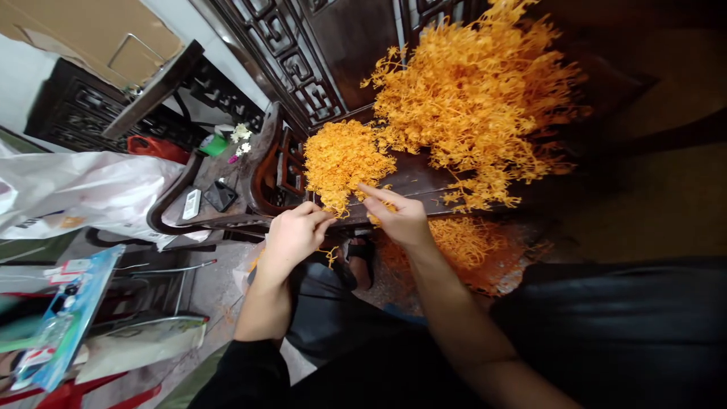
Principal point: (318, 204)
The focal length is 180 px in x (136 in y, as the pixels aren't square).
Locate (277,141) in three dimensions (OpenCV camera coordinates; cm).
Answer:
(-11.6, -23.8, 50.6)

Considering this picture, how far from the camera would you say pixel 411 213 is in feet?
0.796

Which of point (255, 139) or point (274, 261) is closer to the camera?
point (274, 261)

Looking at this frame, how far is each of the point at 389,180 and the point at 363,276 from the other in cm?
45.2

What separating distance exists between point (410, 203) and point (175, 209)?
0.770 metres

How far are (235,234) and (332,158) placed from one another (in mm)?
632

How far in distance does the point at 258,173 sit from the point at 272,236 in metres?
0.223

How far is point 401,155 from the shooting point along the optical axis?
510 millimetres

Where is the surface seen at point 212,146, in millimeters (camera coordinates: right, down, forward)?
(-409, -296, 687)

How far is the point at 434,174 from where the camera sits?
0.473 m

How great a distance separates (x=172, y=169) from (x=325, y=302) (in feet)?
2.530

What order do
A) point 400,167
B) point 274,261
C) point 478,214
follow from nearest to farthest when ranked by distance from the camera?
point 274,261
point 400,167
point 478,214

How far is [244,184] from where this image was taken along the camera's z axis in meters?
0.376

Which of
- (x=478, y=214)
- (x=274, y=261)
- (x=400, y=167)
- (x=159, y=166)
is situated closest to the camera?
(x=274, y=261)

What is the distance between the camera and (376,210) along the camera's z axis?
0.809 ft

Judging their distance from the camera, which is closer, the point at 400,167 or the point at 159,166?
the point at 400,167

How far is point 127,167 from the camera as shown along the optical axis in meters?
0.584

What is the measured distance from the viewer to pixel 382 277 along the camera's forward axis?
68.9cm

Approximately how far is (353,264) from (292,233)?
516 millimetres

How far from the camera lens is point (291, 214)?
24.9 cm

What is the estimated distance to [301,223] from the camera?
0.789 ft

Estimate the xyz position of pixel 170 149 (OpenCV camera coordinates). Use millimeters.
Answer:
(-638, -315, 771)
